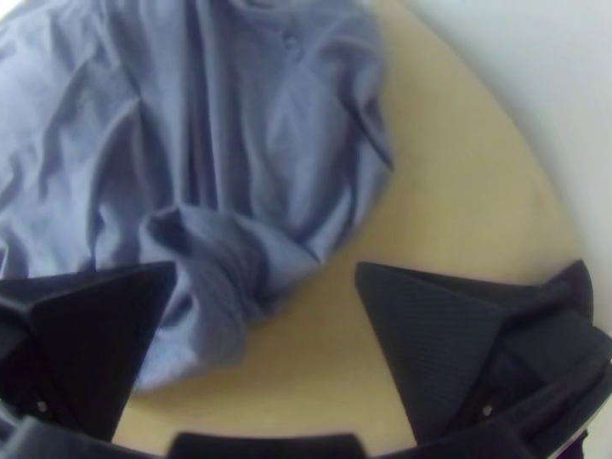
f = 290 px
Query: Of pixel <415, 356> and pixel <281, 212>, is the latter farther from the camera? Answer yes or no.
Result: yes
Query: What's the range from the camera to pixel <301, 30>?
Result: 20.3 centimetres
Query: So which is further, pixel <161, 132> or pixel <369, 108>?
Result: pixel <369, 108>
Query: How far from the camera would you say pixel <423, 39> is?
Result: 25.6 centimetres
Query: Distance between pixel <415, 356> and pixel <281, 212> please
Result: 12.5 centimetres
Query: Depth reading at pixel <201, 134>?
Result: 17.9 centimetres
